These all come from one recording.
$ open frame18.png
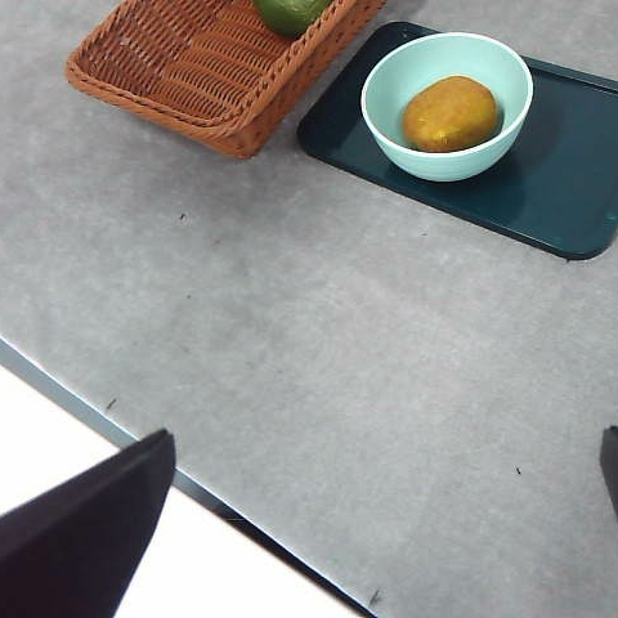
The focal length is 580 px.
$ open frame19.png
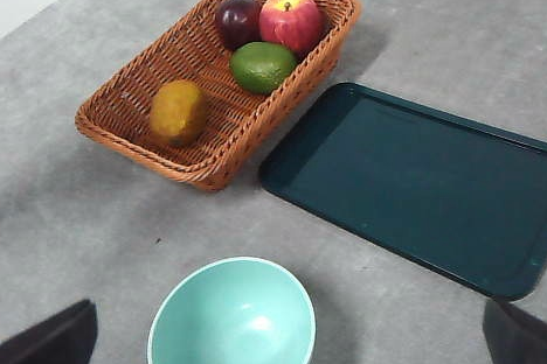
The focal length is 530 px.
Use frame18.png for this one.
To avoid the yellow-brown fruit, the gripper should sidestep left.
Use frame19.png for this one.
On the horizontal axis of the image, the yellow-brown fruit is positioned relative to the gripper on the left.
